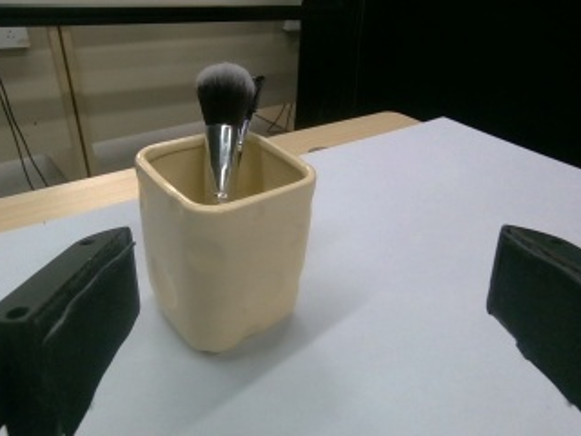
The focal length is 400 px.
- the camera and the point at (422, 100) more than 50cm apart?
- Yep.
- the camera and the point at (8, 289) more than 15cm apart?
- Yep.
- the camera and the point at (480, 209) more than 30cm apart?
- Yep.
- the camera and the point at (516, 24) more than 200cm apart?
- Nope.
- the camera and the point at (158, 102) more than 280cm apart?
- Nope.
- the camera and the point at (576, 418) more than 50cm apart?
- Nope.
